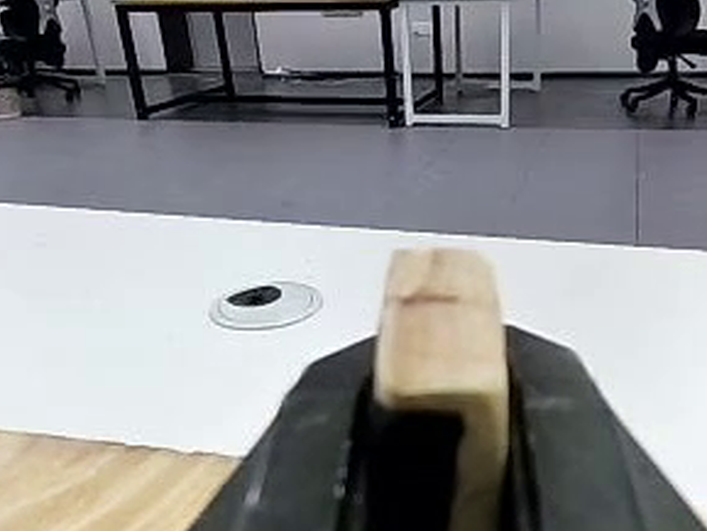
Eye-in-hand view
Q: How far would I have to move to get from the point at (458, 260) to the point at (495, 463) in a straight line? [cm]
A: The distance is about 2.8 cm.
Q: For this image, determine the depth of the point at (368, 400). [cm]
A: 7.5 cm from the camera.
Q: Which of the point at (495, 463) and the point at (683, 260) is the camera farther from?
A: The point at (683, 260).
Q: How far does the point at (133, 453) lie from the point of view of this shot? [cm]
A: It's about 18.3 cm away.
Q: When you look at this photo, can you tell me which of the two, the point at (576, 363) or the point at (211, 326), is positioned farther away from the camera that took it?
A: The point at (211, 326) sits farther back.
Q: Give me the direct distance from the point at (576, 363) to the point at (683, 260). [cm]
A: Best guess: 27.5 cm.
